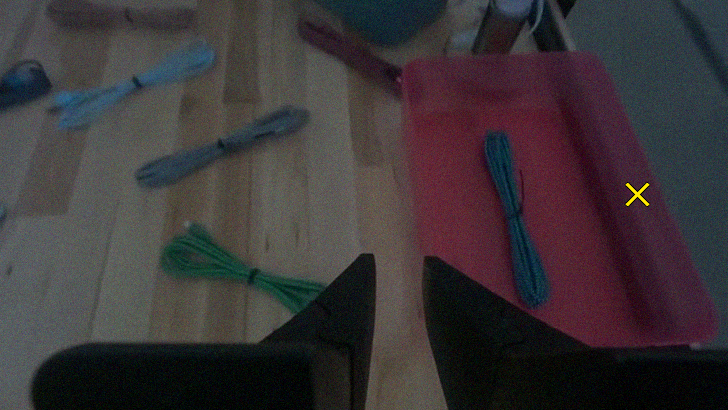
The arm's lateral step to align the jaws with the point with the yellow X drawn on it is 0.210 metres right.
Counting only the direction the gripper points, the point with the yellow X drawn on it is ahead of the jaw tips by 0.187 metres.
